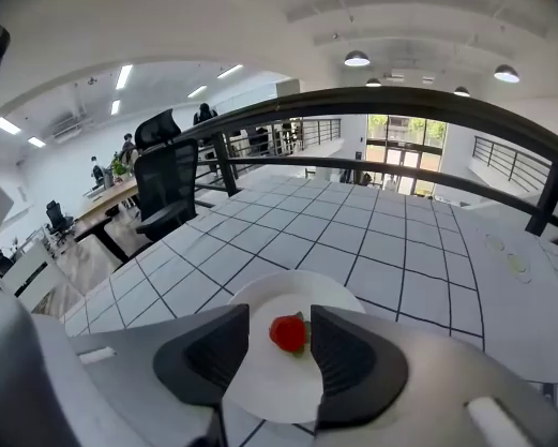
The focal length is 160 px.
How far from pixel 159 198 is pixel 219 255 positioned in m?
0.861

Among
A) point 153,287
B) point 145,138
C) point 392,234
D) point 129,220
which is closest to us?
point 153,287

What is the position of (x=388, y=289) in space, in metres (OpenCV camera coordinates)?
(0.135, 0.082, 0.169)

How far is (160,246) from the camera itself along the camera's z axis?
0.301m

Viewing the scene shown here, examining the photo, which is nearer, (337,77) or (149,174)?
(149,174)

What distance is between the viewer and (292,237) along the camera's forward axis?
27.7 cm

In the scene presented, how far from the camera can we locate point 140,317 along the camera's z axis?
0.166 metres

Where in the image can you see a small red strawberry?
(287, 332)

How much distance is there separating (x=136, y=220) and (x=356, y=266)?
10.728ft

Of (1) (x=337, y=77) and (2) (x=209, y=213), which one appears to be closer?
(2) (x=209, y=213)

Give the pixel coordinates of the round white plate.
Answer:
[269,387]

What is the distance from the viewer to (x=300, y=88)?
392.4cm

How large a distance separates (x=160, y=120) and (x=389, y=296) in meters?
1.195

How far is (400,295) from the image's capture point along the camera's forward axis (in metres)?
0.159

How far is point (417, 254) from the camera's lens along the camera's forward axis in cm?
19.8

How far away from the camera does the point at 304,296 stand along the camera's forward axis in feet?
0.611

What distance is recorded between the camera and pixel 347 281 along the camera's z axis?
191mm

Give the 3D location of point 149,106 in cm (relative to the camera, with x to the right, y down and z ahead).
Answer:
(-416.4, -375.3, 369.3)

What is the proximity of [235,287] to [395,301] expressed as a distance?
0.202m
